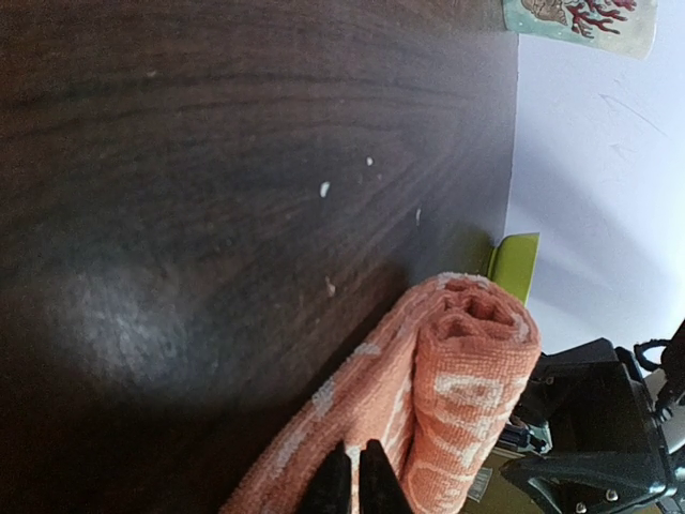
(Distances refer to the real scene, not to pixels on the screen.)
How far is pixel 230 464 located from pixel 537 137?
0.545 meters

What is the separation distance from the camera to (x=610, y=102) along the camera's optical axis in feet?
1.269

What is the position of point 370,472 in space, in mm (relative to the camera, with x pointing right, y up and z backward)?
(4, -47, -74)

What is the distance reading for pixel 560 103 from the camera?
0.423 meters

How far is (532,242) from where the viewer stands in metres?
0.376

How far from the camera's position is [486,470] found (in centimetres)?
64.8

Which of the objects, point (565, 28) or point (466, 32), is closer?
point (466, 32)

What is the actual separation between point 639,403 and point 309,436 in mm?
185

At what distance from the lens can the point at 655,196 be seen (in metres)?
0.405

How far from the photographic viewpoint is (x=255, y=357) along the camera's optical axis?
6.9 cm

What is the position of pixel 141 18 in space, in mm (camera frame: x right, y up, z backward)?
(-26, 31, -33)

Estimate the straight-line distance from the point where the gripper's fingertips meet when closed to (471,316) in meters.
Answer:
0.062

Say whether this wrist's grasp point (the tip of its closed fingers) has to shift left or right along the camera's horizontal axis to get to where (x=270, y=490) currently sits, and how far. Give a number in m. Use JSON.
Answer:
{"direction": "left", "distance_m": 0.020}

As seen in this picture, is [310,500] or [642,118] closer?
[310,500]

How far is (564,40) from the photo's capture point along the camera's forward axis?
0.246m

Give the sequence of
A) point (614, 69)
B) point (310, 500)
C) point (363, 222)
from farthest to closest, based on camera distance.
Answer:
point (614, 69) > point (363, 222) > point (310, 500)

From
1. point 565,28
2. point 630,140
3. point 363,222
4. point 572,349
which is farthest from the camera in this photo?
point 630,140

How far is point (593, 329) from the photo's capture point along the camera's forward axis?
536mm

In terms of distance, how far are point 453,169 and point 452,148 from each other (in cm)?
1.2

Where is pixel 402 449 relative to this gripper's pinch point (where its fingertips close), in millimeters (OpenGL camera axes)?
(20, -21, -41)

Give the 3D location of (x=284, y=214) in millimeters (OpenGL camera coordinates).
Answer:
(-13, 10, -68)

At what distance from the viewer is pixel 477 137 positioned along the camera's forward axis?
0.694 feet

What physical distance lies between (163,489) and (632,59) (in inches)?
24.35

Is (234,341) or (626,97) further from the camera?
(626,97)

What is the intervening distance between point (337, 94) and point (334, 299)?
5.0 cm

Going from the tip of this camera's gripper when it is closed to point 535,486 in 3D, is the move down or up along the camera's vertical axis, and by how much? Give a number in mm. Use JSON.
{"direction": "down", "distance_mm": 52}

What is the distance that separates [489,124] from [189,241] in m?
0.258
